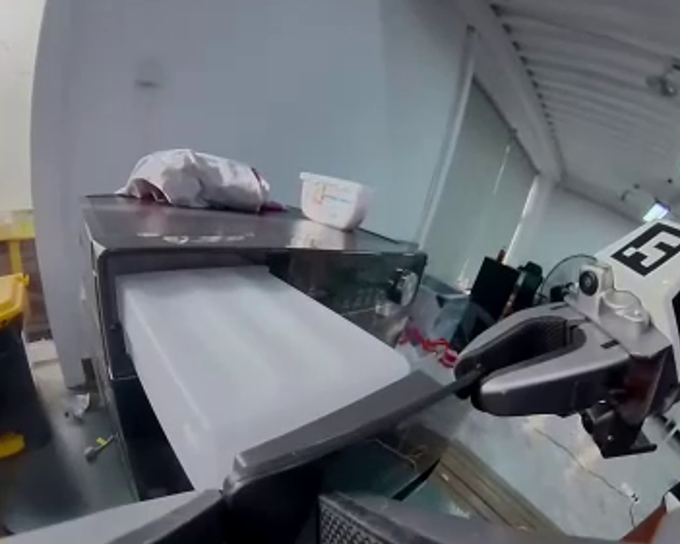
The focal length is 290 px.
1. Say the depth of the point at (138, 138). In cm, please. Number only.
84.3
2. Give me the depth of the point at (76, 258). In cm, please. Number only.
77.3
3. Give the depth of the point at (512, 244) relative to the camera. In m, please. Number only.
4.787
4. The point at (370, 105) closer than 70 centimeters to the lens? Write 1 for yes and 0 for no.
0
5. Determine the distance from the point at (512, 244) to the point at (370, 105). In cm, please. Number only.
416.8
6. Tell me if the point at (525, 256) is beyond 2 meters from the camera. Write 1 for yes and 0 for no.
1
